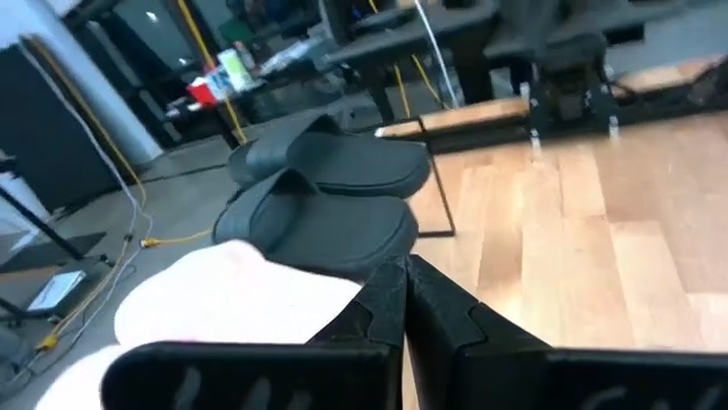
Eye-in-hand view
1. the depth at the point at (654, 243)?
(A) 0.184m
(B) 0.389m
B
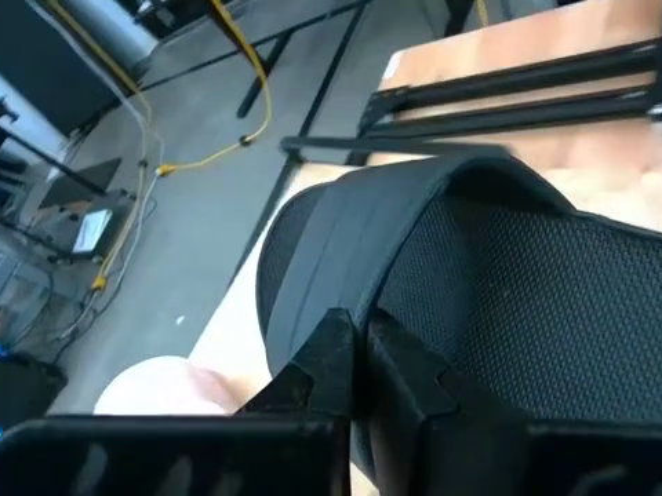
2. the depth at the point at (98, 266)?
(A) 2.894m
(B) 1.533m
A
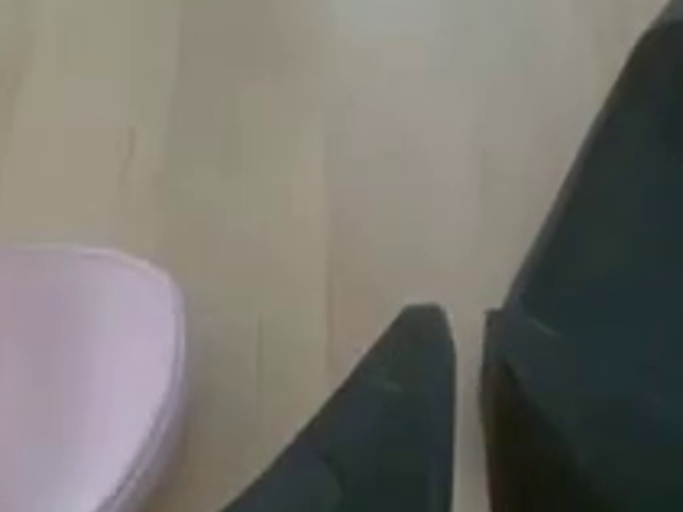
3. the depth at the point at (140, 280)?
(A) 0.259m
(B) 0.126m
A
